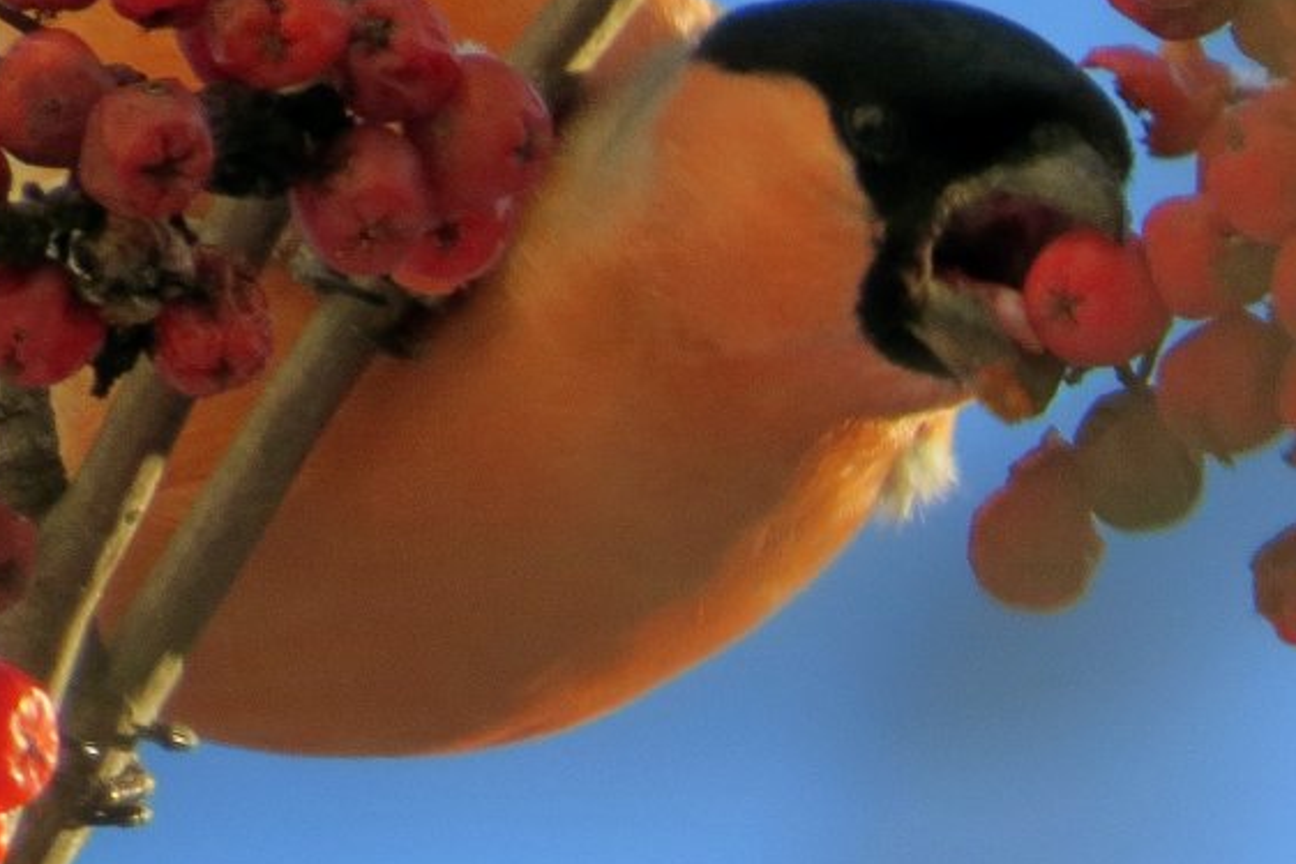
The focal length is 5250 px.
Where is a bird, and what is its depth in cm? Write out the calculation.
Position in the image: (644, 360)
Edges: (204, 733), (1031, 35)
Apparent size = √((1031 - 204)² + (733 - 35)²) = 1082 px
Actual size ≈ 9.5 cm
Depth = focal length × actual size / apparent size = 5250 × 9.5 / 1082 = 46.1 cm
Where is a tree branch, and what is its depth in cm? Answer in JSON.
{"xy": [238, 489], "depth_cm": 38.1}
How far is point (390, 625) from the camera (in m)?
0.47
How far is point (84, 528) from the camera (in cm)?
35.4
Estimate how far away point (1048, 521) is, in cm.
34.9
